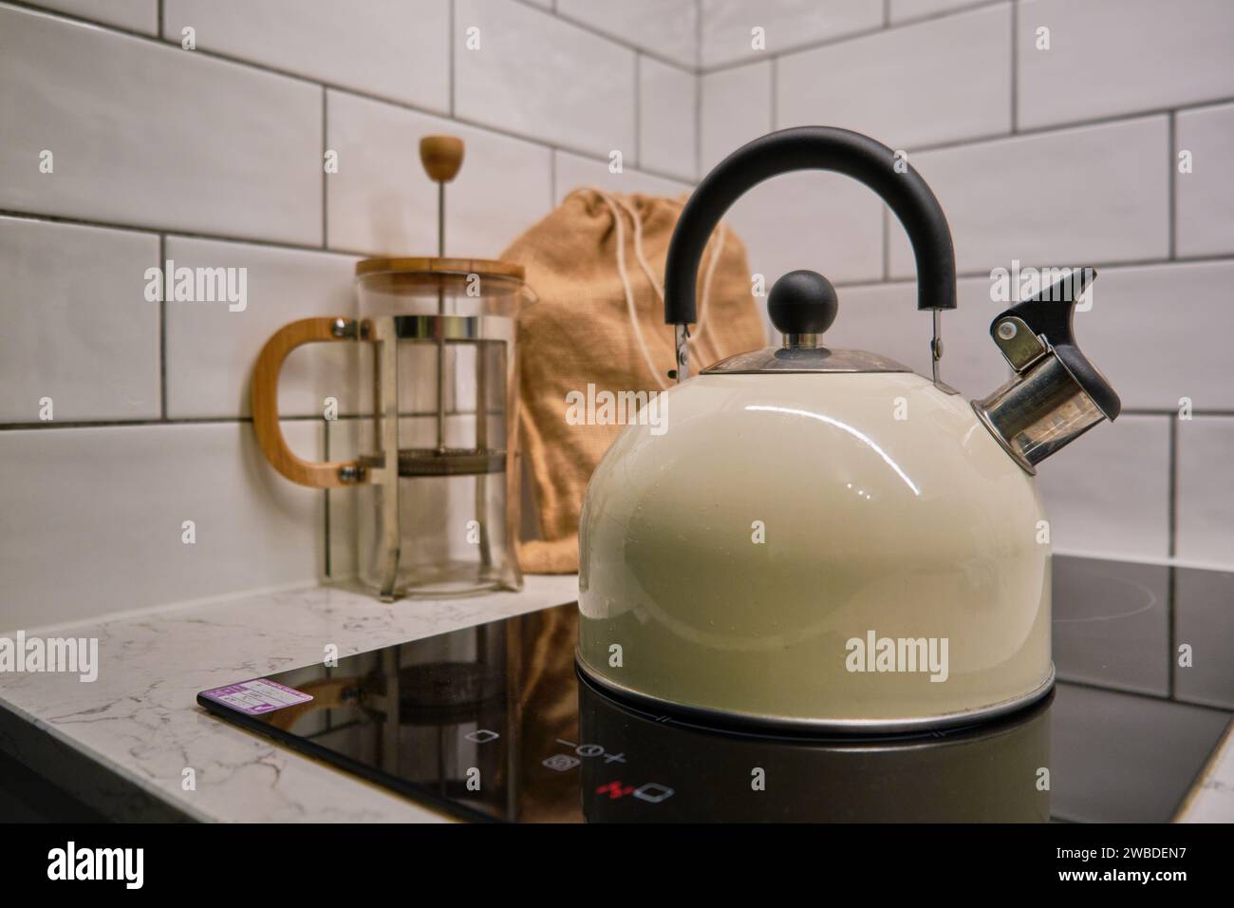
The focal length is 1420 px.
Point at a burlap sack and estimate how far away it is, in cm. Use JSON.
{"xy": [605, 337], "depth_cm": 93.4}
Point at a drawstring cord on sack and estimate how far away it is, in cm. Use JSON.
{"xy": [649, 275], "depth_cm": 94.7}
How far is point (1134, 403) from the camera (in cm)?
95.5
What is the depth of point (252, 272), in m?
0.83
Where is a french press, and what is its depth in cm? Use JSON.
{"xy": [422, 414], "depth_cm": 87.3}
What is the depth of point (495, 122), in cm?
98.7
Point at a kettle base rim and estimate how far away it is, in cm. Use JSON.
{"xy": [811, 726], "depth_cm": 57.4}
